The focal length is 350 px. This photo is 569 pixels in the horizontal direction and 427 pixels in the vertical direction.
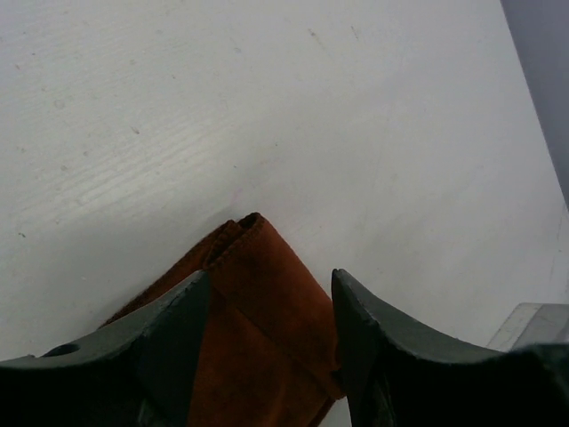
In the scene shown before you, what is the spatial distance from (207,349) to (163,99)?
156 millimetres

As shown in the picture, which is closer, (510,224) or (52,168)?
(52,168)

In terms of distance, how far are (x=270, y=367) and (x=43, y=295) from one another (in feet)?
0.461

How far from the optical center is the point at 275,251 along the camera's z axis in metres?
0.218

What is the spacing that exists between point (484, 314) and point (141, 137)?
36.3 cm

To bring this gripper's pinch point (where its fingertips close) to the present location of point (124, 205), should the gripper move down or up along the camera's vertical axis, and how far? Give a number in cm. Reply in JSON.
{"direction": "up", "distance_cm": 3.1}

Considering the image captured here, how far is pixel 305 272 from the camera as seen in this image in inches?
9.13

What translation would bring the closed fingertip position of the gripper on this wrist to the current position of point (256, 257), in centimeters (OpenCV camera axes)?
(-1.3, 0.1, 6.6)

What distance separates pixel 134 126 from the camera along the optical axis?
204 mm

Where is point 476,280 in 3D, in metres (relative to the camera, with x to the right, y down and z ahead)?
(0.193, 0.066, 0.355)

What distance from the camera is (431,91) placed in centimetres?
32.6

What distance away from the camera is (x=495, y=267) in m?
0.371

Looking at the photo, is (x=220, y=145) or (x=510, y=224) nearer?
(x=220, y=145)

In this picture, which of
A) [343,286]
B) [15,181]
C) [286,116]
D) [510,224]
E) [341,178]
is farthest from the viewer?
[510,224]

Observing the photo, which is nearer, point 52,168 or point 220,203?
point 52,168

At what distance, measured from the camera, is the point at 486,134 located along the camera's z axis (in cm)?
36.7

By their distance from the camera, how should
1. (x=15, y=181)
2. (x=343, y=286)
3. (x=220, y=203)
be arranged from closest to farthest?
(x=343, y=286), (x=15, y=181), (x=220, y=203)

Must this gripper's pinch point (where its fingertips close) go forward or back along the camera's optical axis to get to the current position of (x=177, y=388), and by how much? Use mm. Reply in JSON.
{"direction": "back", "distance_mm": 46}

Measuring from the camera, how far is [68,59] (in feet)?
0.619

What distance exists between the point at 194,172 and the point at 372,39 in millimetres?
193

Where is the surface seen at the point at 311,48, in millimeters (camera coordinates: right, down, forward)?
(16, -128, 264)

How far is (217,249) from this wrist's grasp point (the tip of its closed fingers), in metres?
0.075

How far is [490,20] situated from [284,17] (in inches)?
10.30

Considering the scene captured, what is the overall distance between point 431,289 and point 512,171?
182 millimetres

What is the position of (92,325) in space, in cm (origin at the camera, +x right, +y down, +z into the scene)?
(-11.0, 6.1, 19.2)

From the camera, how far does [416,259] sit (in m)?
0.313

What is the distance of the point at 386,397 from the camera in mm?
74
